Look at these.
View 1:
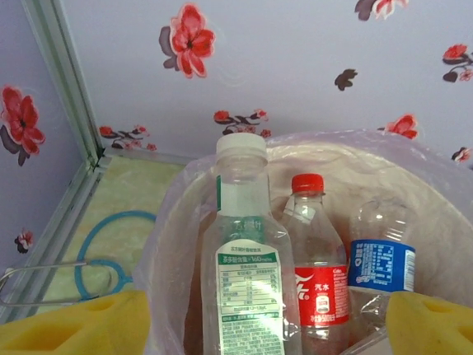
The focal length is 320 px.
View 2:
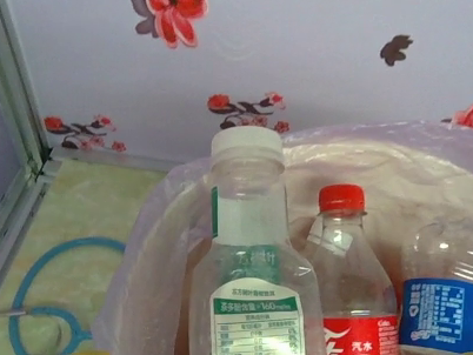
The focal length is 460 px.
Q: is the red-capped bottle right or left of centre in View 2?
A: right
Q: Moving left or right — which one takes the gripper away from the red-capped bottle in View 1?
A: left
